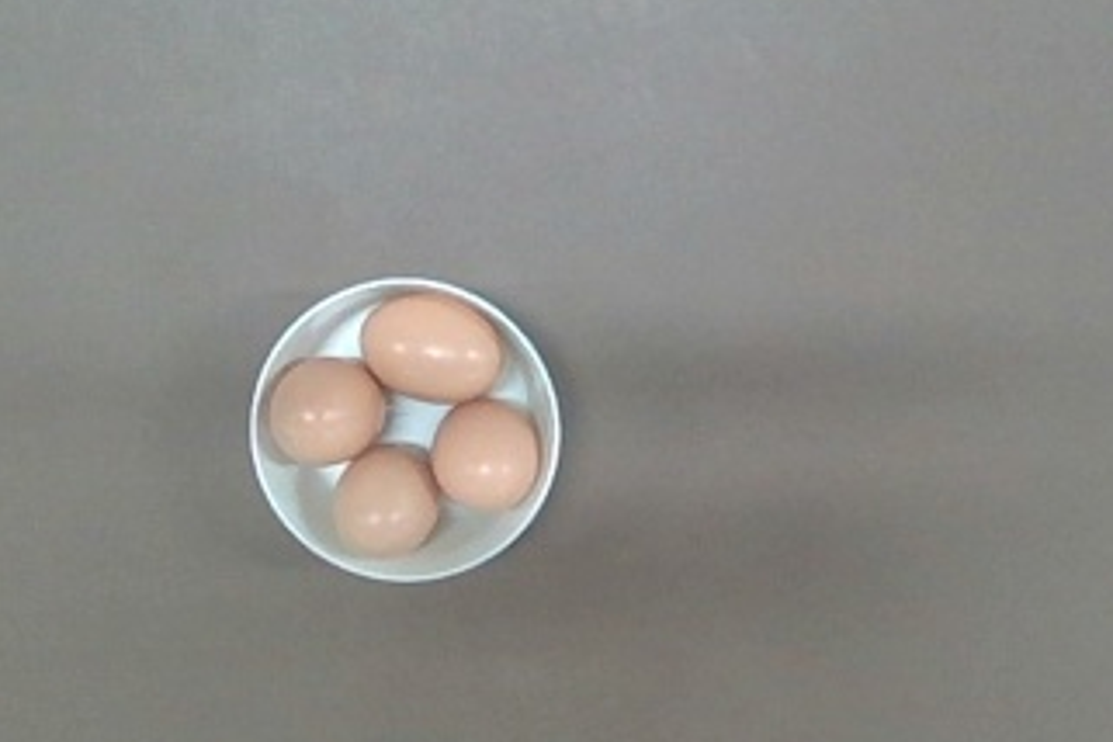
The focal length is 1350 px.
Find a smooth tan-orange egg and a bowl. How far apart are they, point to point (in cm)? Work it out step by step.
Smooth tan-orange egg: at (327, 403), depth ≈ 51.2 cm
Bowl: at (473, 535), depth ≈ 53.6 cm
Difference across the image ≈ 7.6 cm
Depth difference = 53.6 - 51.2 = 2.4 cm
Distance = √(difference across the image² + depth difference²) = √(7.6² + 2.4²) = 8.0 cm
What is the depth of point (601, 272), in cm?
55.8
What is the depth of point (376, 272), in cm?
55.7
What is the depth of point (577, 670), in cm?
58.0
